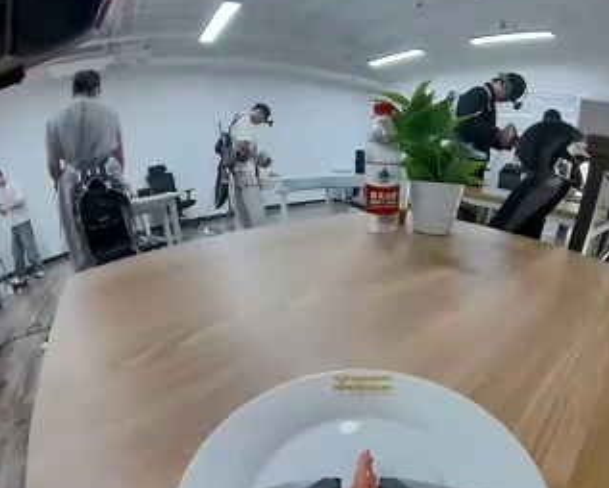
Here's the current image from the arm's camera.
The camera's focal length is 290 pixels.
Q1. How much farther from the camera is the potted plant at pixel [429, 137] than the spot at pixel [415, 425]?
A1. 0.397 metres

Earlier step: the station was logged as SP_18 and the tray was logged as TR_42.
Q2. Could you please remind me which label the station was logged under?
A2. The station was logged as SP_18.

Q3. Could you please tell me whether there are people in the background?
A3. Yes, there are several.

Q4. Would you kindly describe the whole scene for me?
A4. A wooden table fills the foreground, with a white plate at the near edge and a bottle with a red cap beside a green plant in a white pot towards the far side. Behind it is a white-walled room with ceiling lights, where several people are standing, some of them near other tables.

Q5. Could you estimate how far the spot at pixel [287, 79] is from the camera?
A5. 5.829 metres

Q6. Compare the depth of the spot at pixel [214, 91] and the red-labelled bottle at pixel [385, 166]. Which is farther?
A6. the spot at pixel [214, 91]

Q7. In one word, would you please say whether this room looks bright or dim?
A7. Bright

